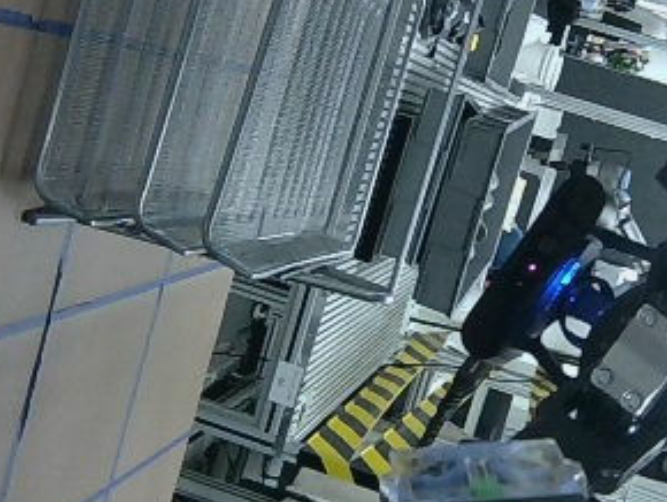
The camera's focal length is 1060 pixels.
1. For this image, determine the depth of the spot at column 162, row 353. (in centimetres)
123.3 centimetres
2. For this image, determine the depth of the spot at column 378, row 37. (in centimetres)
101.0 centimetres
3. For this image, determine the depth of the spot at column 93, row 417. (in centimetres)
109.7 centimetres
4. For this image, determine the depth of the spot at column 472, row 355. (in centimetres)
42.1 centimetres
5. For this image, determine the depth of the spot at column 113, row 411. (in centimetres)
114.5 centimetres
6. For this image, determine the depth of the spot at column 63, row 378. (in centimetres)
100.0 centimetres
